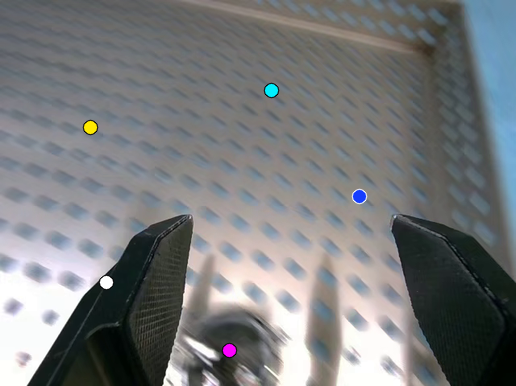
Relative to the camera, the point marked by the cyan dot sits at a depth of 20.0 centimeters.
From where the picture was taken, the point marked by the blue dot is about 16.5 centimeters away.
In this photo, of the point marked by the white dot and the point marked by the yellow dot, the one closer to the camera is the point marked by the white dot.
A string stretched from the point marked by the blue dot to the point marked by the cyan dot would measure 8.7 centimeters.
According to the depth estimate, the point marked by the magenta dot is 12.1 centimeters from the camera.
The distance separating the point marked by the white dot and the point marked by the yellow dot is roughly 13.1 centimeters.
